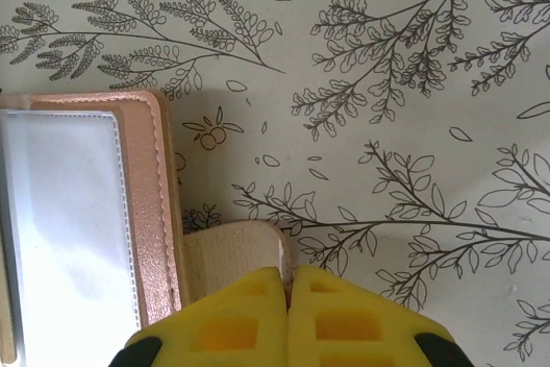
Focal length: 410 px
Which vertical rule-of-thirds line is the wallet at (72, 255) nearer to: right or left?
Left
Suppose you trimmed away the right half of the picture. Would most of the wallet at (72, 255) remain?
Yes
